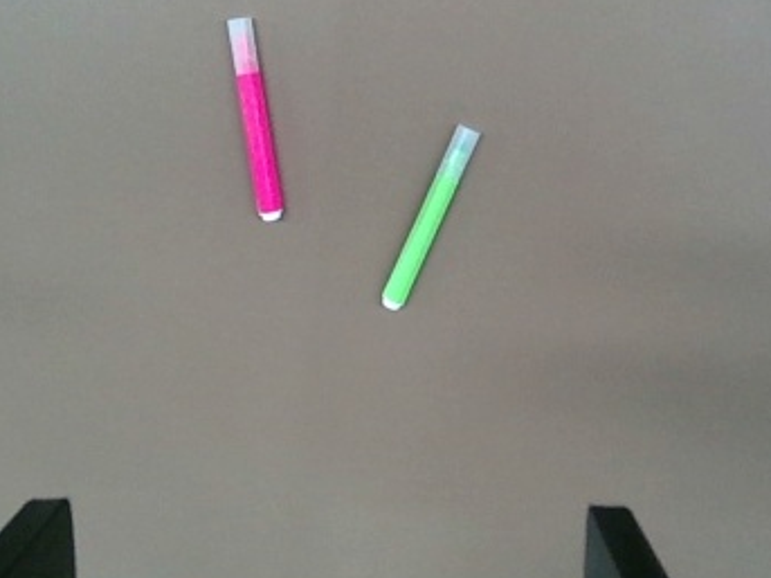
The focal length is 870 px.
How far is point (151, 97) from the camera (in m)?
0.574
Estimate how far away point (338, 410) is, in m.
0.617
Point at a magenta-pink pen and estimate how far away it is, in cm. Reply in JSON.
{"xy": [243, 28], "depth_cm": 55.6}
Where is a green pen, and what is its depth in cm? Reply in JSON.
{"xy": [464, 140], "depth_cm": 56.8}
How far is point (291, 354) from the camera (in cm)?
60.9
